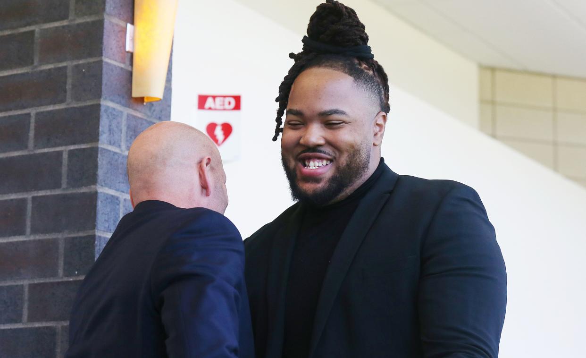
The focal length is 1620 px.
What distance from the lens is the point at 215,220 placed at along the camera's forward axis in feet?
10.0

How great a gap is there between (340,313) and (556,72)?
1395 cm

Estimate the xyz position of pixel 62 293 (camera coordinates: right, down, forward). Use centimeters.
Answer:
(-66, 33, 469)

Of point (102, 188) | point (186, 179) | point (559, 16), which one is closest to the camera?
point (186, 179)

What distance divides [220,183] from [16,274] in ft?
5.34

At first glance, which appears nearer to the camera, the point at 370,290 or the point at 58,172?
the point at 370,290

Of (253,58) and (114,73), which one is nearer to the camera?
(114,73)

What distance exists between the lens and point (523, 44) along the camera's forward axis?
1471cm

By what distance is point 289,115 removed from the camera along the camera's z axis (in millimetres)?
3457

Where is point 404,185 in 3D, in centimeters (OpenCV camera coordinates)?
(23, 1, 338)

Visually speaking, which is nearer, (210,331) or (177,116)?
(210,331)

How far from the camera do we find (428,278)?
2.96 m

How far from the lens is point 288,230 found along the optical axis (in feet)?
11.7

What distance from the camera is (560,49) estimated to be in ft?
49.0

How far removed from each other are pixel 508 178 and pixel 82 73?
25.8 feet

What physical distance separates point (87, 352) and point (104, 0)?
1997mm

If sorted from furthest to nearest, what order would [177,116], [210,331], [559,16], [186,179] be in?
[559,16] → [177,116] → [186,179] → [210,331]

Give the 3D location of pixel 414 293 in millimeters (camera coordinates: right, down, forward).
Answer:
(225, 212, 3004)

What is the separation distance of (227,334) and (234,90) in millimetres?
5913

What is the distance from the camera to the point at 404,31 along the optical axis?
44.5 ft

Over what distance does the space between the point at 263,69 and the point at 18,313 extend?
14.4 ft

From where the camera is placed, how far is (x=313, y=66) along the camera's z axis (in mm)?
3486

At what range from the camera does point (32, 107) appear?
4.95 m
